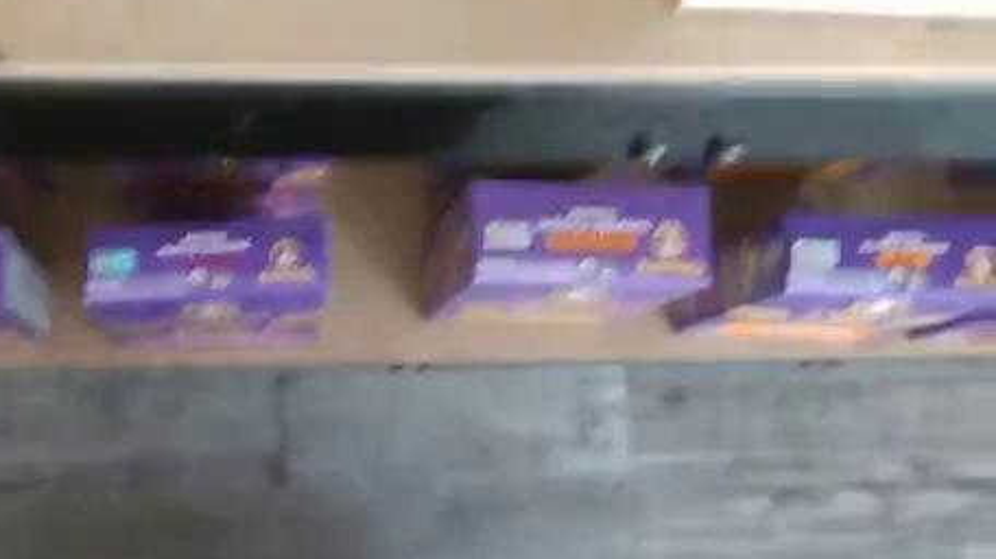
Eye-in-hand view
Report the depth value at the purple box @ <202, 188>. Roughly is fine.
0.85 metres
